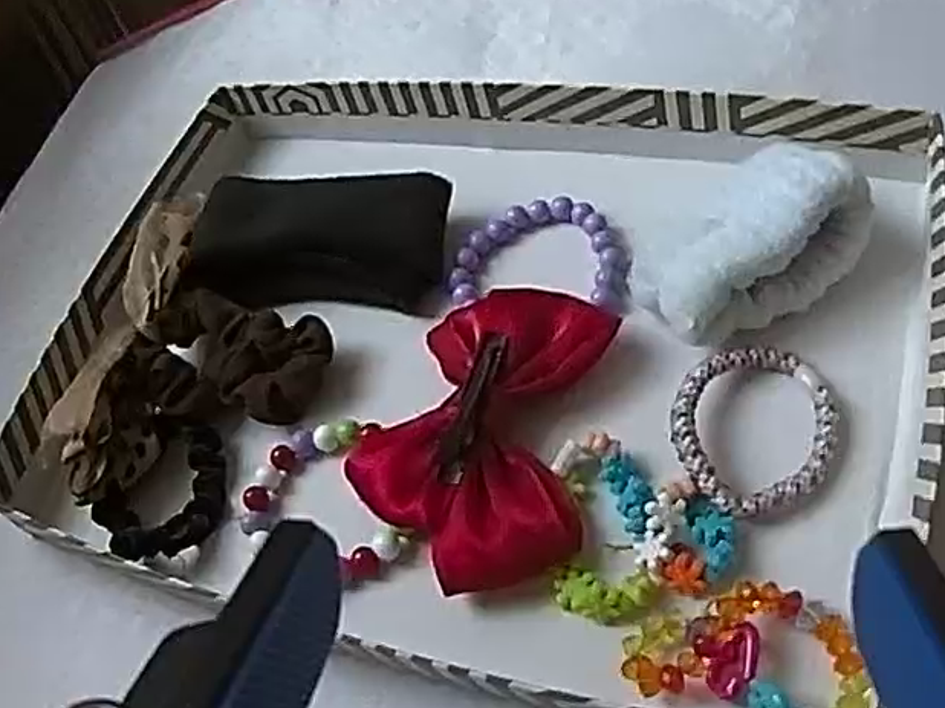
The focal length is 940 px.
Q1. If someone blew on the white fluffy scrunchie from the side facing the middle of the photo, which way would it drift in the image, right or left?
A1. Right.

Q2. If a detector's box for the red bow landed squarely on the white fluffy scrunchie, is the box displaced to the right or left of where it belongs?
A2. Right.

